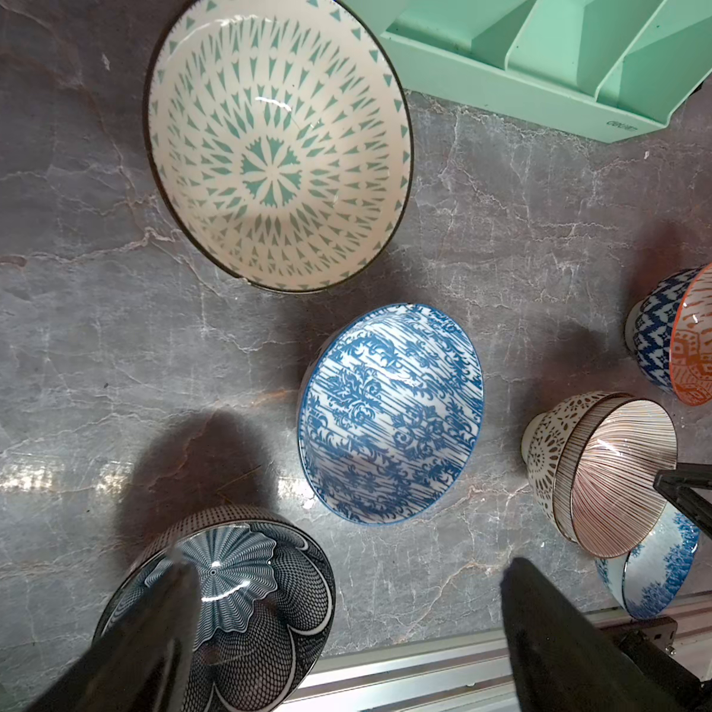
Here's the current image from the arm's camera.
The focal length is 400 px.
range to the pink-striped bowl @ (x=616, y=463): 12.9 inches.
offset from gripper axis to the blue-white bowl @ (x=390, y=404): Right by 1.1 inches and down by 2.4 inches.
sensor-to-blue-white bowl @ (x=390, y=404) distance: 10.6 inches.
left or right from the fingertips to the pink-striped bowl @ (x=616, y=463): Right.
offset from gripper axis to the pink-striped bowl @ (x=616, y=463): Right by 8.6 inches and down by 5.3 inches.
